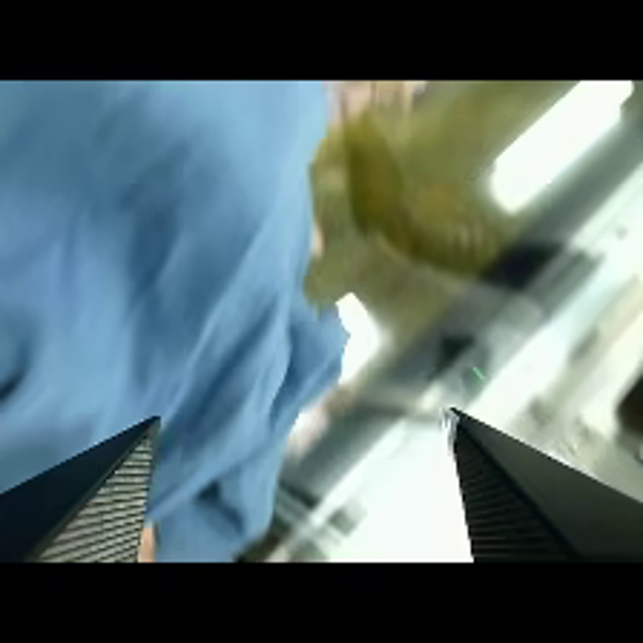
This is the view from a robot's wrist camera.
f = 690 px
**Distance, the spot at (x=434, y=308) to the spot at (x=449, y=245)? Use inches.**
1.6 in

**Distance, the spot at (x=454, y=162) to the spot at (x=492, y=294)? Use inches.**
4.1 in

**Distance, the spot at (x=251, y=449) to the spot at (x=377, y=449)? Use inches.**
4.1 in

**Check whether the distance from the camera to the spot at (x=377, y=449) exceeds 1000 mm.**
no

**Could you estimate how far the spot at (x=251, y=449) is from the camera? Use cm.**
36.0 cm

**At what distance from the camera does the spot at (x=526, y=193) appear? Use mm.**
453 mm

